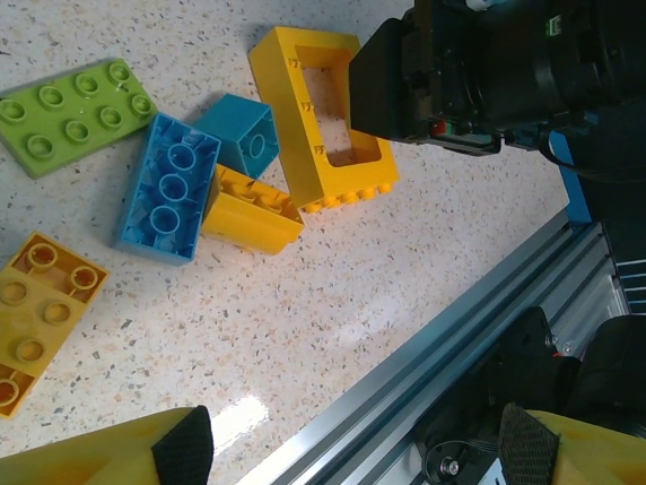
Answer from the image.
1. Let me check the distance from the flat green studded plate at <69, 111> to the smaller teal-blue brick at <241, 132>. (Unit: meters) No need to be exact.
0.07 m
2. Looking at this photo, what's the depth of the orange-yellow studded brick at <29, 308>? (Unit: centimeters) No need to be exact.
16 cm
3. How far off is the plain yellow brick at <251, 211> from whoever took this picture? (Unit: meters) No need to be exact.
0.21 m
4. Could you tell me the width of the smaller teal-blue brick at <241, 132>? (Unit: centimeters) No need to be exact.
4 cm
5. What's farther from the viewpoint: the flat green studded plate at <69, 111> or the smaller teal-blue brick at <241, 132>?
the smaller teal-blue brick
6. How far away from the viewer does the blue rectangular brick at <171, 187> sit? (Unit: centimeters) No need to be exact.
20 cm
